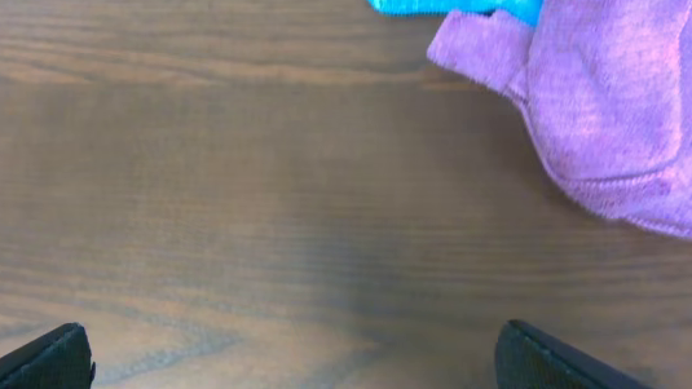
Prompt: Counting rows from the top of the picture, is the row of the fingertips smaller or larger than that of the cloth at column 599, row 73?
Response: larger

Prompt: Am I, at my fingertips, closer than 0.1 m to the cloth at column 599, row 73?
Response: no

